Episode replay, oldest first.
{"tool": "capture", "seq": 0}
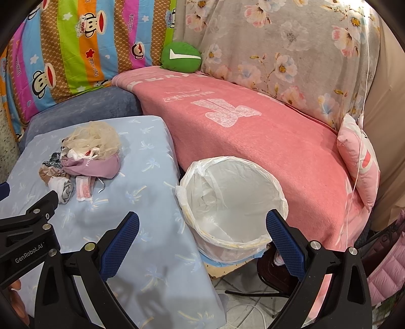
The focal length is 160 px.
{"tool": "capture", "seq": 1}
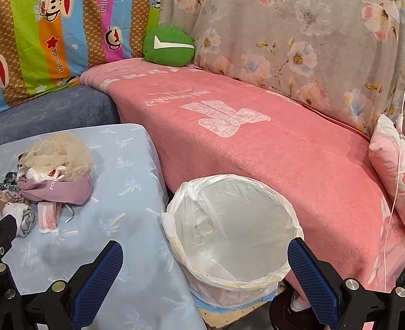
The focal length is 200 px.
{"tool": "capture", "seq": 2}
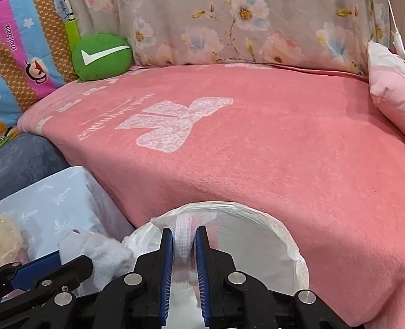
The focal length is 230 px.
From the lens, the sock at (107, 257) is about 5.5 in away.
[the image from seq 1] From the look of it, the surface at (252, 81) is 42.3 in from the camera.
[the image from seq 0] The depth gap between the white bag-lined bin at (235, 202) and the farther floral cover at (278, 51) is 6.5 in.
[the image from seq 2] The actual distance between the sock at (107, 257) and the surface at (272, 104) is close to 20.3 in.
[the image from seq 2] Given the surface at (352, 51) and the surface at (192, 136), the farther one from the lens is the surface at (352, 51).
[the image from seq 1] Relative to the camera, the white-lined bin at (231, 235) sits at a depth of 20.0 in.
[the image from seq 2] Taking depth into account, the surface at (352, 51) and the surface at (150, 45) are 36.6 in apart.
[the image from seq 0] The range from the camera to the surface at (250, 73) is 35.4 in.
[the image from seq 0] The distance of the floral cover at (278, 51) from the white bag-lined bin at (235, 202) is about 36.0 in.
